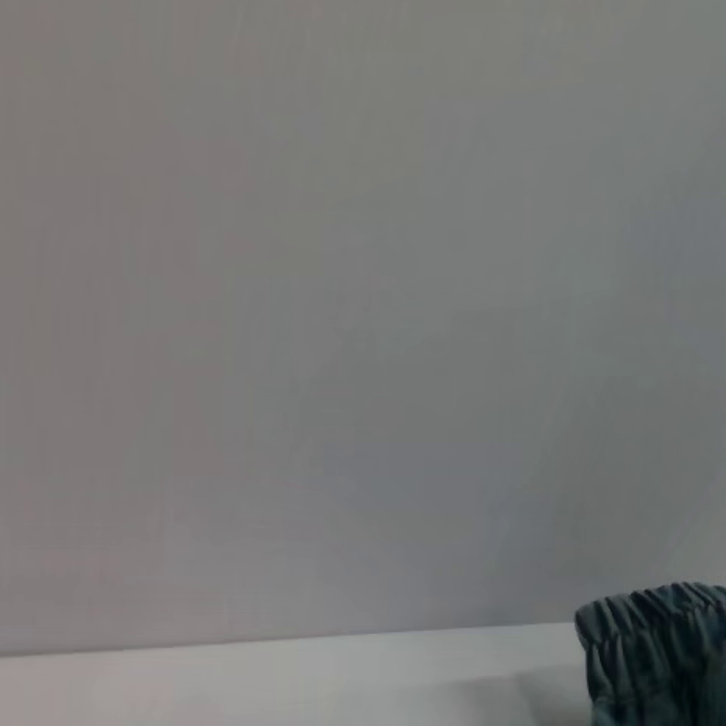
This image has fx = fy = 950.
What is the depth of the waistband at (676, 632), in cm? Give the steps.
Real span ≈ 4.0 cm
Edges: (667, 585), (686, 675)
Span in pixels = √((686 − 667)² + (675 − 585)²) = 92 px
Distance = focal length × real span / span in pixels = 950 × 4.0 / 92 = 41.3 cm
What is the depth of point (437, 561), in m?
0.44
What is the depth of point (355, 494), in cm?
40.1
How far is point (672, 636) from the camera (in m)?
0.39
